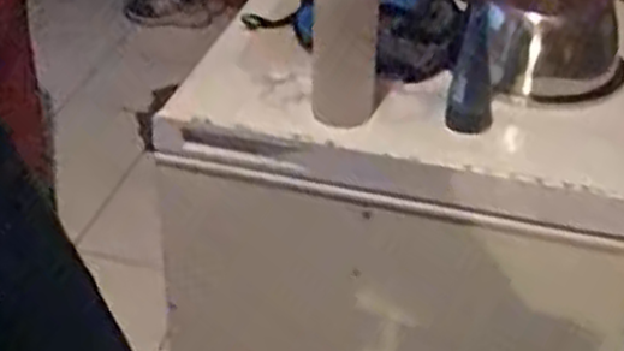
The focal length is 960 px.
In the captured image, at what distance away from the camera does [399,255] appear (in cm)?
101.3

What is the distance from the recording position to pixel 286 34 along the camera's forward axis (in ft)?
3.604

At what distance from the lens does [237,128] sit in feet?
3.381

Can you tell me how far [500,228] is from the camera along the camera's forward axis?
0.957 metres

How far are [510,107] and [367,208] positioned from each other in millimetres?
194

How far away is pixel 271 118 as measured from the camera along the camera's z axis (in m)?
1.020

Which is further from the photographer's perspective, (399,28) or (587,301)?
(399,28)

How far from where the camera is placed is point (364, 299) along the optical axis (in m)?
1.058

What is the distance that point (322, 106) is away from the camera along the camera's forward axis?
1044 millimetres

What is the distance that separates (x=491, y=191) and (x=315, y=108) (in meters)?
0.226

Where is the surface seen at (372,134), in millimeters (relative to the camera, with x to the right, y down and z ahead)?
(62, -43, 987)

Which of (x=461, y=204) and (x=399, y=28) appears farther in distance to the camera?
(x=399, y=28)

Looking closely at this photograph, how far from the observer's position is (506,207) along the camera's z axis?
937 millimetres

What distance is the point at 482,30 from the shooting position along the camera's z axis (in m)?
1.043

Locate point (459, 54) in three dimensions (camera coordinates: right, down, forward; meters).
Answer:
(0.164, -0.134, 1.064)

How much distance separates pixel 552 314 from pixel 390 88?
29.5 cm

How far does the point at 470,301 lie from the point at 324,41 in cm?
31.6

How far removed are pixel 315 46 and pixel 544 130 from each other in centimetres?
25.6

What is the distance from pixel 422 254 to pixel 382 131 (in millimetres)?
135

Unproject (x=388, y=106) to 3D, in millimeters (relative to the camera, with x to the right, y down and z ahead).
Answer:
(82, -74, 1025)
